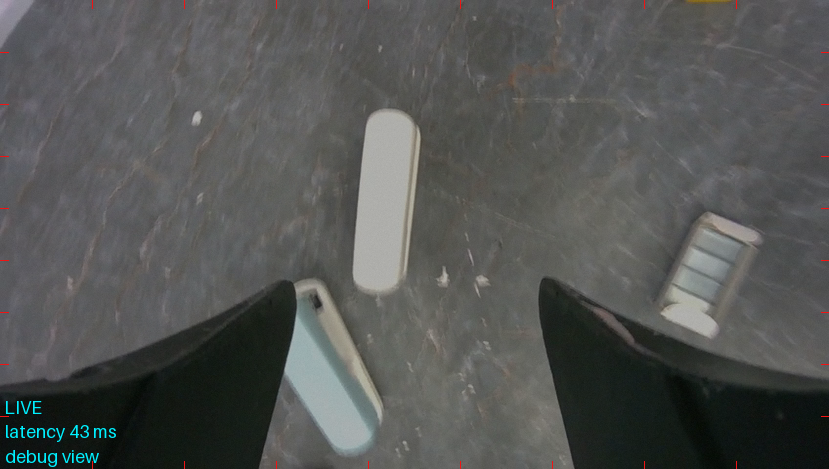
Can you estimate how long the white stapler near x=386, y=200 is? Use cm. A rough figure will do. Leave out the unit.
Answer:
10
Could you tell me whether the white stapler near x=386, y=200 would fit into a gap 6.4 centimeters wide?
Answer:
Yes
